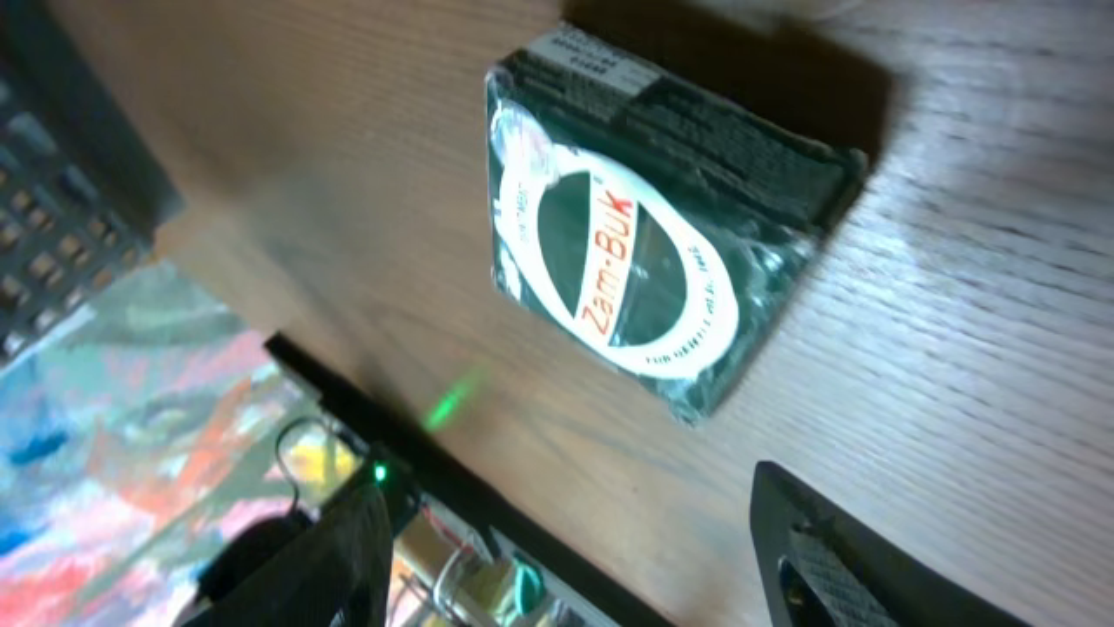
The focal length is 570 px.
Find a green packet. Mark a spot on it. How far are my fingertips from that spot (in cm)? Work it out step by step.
Where the fingertips would meet: pixel (550, 518), depth ≈ 9.5 cm
Green packet: pixel (667, 202), depth ≈ 8.4 cm
Forward = object depth - fingertip depth = 8.4 - 9.5 = -1.1 cm
Right of the fingertips ≈ 1.7 cm
Down from the fingertips ≈ -5.1 cm
Straight-line distance = sqrt(forward^2 + right^2 + down^2) = sqrt((-1.1)^2 + 1.7^2 + (-5.1)^2) = 5.5 cm
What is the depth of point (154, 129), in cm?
34.8
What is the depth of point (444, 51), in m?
0.135
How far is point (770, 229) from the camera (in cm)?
7.8
